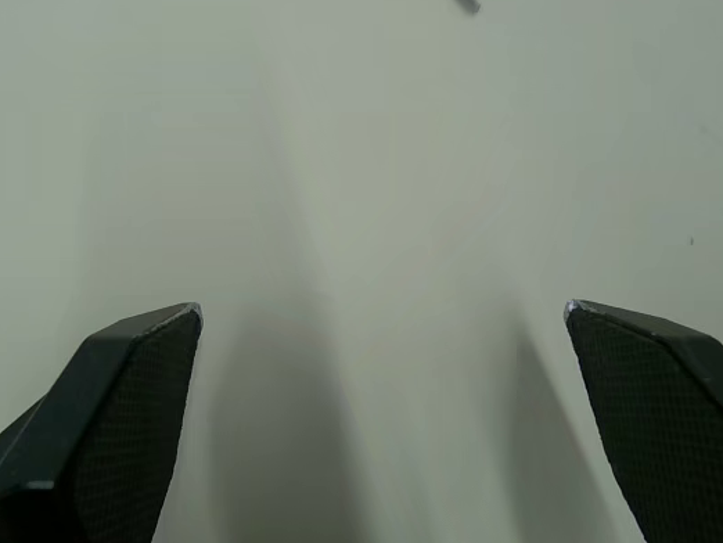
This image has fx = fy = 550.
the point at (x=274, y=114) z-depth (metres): 0.15
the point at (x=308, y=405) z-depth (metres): 0.11
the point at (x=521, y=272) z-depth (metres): 0.13
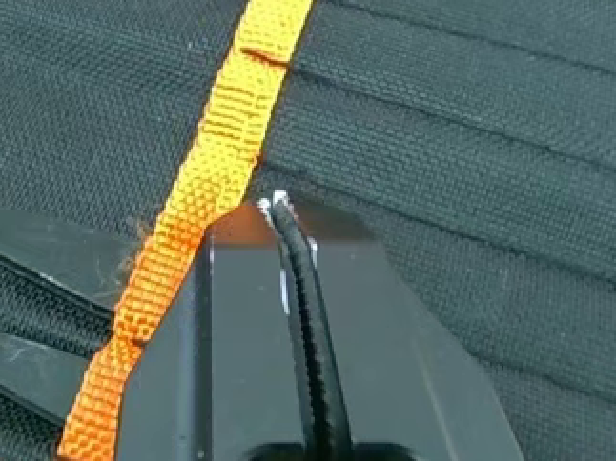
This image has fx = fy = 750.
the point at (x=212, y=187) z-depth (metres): 0.11
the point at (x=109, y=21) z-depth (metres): 0.12
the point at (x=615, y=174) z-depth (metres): 0.11
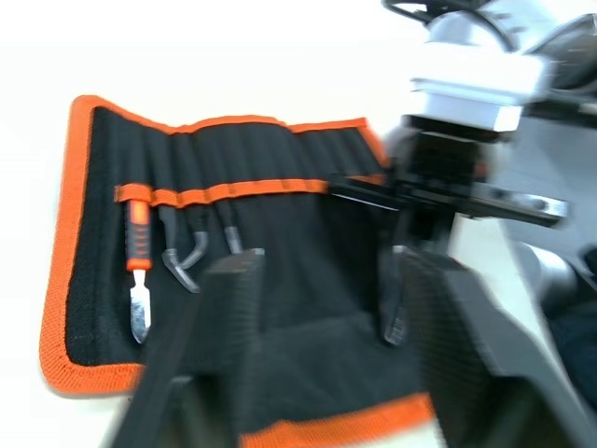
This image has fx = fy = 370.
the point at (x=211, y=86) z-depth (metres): 0.28
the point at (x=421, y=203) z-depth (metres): 0.19
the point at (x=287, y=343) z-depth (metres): 0.16
